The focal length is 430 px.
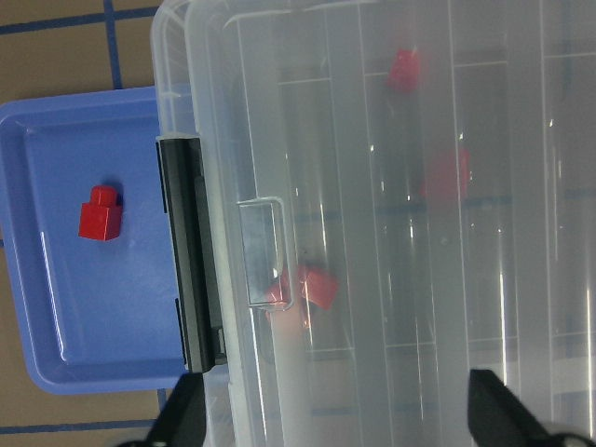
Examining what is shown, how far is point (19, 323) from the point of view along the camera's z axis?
49.2 cm

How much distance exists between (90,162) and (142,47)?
0.139 metres

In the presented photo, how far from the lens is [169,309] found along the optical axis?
507 millimetres

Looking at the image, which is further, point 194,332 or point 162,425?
point 194,332

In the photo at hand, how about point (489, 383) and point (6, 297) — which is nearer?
point (489, 383)

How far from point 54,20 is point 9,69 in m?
0.074

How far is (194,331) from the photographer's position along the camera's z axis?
1.070ft

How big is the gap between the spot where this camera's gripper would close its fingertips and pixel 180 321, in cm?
20.6

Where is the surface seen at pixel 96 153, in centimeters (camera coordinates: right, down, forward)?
(-23.0, -8.1, 48.6)

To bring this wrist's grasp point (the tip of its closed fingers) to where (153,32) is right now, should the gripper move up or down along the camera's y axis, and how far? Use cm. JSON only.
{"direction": "up", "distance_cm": 19.7}

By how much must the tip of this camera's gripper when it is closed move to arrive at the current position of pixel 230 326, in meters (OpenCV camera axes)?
(-0.067, 0.021, 0.175)

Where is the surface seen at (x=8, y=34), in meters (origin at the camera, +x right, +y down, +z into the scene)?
(-0.323, -0.211, 0.474)

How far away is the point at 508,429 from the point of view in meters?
0.115

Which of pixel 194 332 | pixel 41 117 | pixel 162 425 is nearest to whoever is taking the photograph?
pixel 162 425

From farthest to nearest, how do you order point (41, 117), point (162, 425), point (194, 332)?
point (41, 117) > point (194, 332) > point (162, 425)

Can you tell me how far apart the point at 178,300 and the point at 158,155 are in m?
0.111

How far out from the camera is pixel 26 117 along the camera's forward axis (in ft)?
1.531

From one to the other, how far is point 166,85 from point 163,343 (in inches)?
12.66

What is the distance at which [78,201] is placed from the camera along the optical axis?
494 millimetres

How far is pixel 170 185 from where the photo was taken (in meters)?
0.314

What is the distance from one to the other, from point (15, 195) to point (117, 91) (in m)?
0.165

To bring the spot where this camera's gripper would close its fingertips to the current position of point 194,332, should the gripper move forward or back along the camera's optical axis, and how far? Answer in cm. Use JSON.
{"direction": "forward", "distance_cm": 16.6}

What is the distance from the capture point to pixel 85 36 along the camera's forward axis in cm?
47.2

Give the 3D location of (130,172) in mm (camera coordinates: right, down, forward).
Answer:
(-191, -59, 487)

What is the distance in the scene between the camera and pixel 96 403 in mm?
528

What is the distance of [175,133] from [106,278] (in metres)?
0.269

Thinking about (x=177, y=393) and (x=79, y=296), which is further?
(x=79, y=296)
